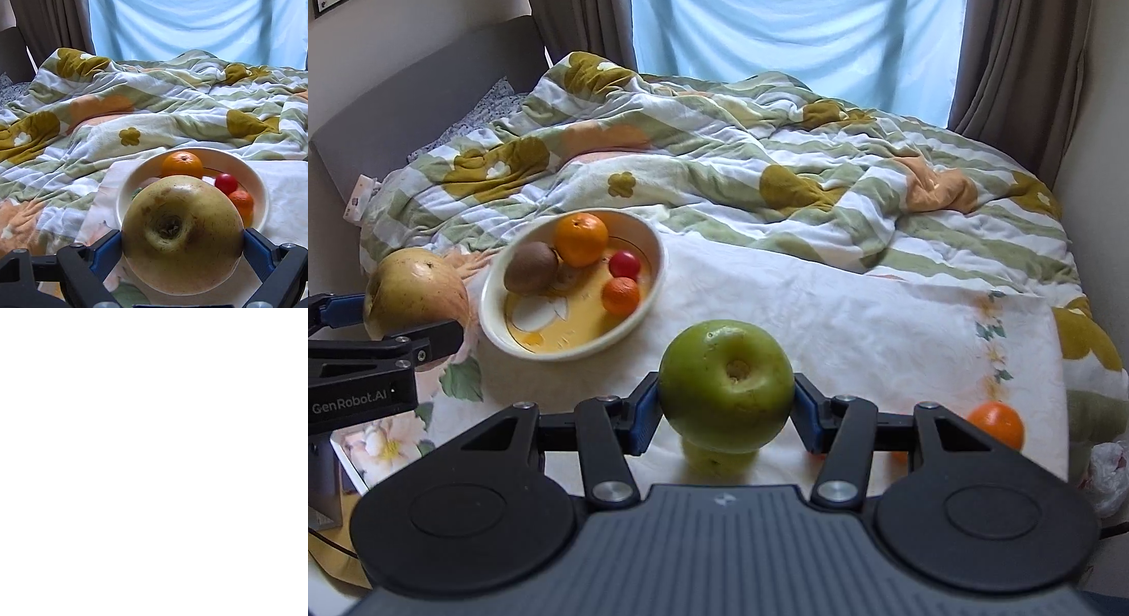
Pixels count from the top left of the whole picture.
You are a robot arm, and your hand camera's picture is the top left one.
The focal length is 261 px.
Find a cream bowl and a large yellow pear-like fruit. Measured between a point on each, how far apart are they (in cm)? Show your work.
Cream bowl: pixel (259, 188), depth ≈ 32.6 cm
Large yellow pear-like fruit: pixel (183, 234), depth ≈ 11.7 cm
Offset across the image ≈ 10.0 cm
Depth offset = 32.6 − 11.7 = 20.9 cm
Straight-line distance = √(offset across the image² + depth offset²) = √(10.0² + 20.9²) = 23.2 cm
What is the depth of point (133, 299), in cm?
25.7
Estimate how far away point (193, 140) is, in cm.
76.0
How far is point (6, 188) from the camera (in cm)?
65.5
